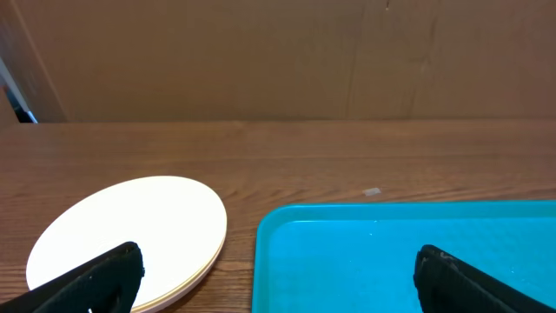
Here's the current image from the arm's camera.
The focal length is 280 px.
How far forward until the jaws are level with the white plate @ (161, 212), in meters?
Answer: roughly 0.211 m
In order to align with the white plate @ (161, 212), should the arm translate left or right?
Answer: left
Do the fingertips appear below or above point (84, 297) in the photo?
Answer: above
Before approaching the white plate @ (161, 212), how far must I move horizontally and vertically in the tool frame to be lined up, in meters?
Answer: left: 0.147 m and down: 0.142 m
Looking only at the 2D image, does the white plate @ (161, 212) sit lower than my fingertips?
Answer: no
